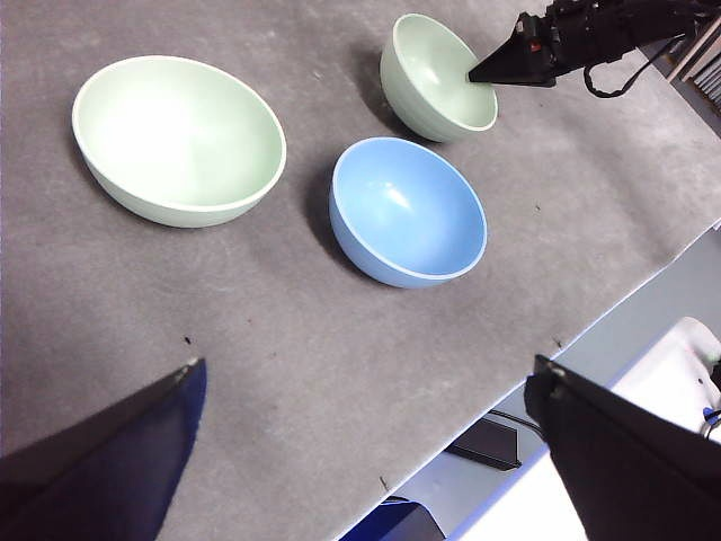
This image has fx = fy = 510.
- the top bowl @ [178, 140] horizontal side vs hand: left
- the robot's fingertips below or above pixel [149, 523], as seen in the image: above
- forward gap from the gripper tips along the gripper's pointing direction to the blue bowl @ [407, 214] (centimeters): 34
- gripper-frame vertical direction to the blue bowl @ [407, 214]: down
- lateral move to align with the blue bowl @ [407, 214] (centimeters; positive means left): -3
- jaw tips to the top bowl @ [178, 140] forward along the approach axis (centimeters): 30
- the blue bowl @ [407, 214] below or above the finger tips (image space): above
